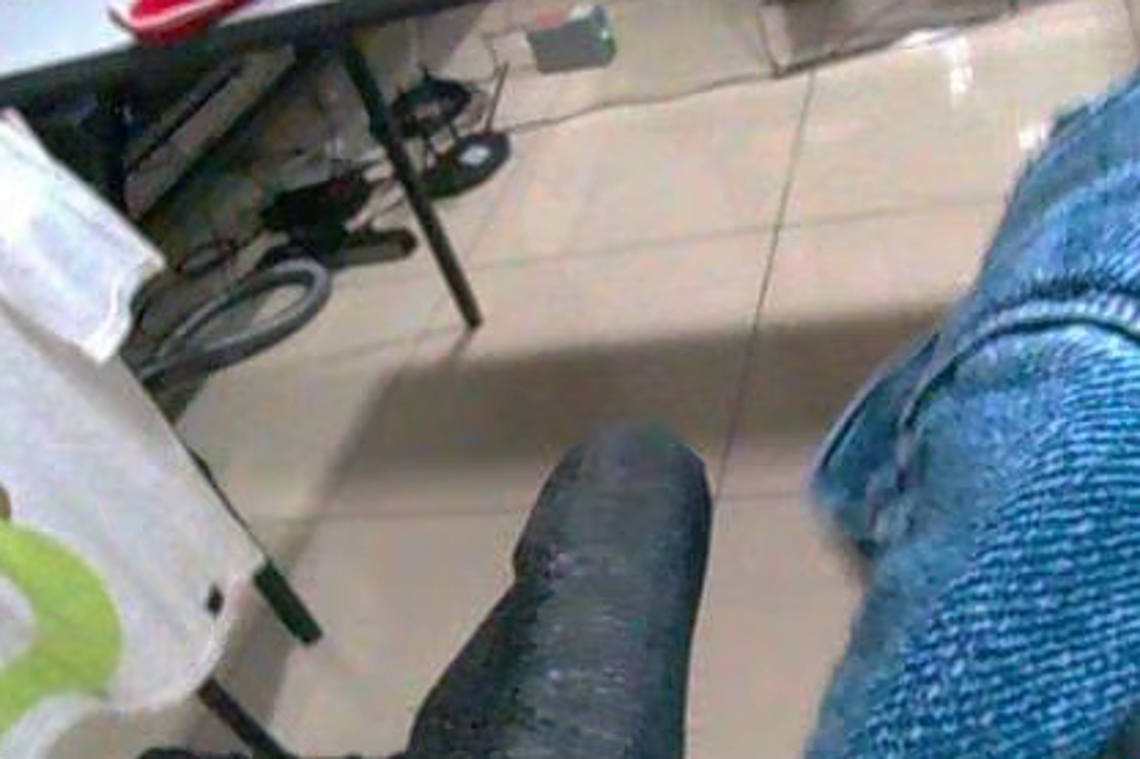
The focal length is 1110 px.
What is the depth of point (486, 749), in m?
0.06
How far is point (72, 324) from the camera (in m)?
0.80
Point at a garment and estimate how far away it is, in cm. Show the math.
Pixel: (45, 565)
Opposite edges: (47, 157), (47, 749)
Size in the image = 749 − 157 = 592 px
Real size ≈ 46.3 cm
Depth = focal length × real size ÷ size in the image = 1110 × 46.3 ÷ 592 = 86.8 cm
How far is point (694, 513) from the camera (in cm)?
7.4
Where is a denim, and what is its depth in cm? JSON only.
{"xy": [1061, 480], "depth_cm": 6.5}
